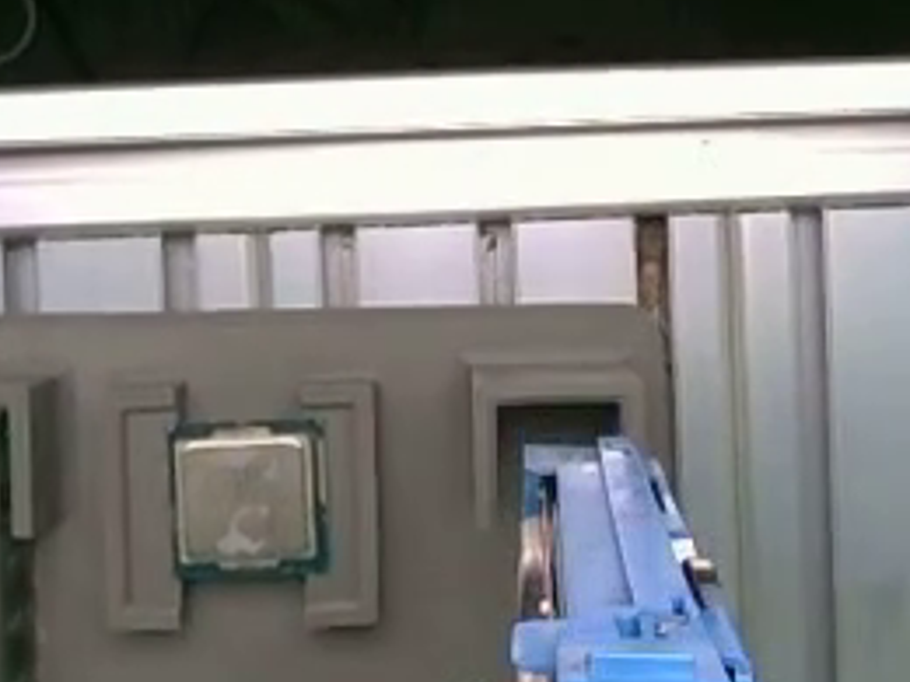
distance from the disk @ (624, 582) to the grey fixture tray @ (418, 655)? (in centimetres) 18.5 cm
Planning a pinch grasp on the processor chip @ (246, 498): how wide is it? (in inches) 1.4 in
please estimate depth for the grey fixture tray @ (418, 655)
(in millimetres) 340 mm
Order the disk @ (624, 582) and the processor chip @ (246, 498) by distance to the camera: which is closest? The disk
